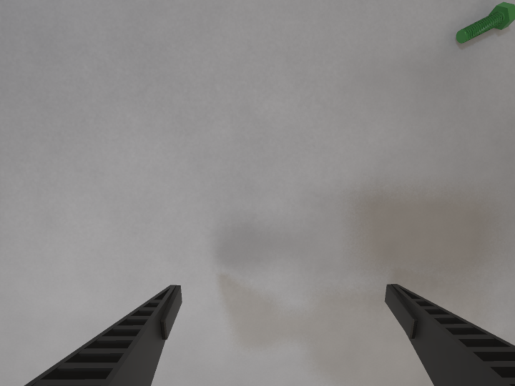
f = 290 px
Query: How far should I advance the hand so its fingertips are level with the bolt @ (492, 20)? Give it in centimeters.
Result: 4.0 centimeters
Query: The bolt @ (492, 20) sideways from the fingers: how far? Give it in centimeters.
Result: Right by 9.2 centimeters
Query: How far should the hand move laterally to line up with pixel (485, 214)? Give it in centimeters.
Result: Right by 11.6 centimeters
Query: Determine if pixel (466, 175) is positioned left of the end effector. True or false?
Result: False
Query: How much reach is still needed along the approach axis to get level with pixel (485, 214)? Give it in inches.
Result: 1.9 inches
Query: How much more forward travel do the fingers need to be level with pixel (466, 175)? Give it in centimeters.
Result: 4.8 centimeters
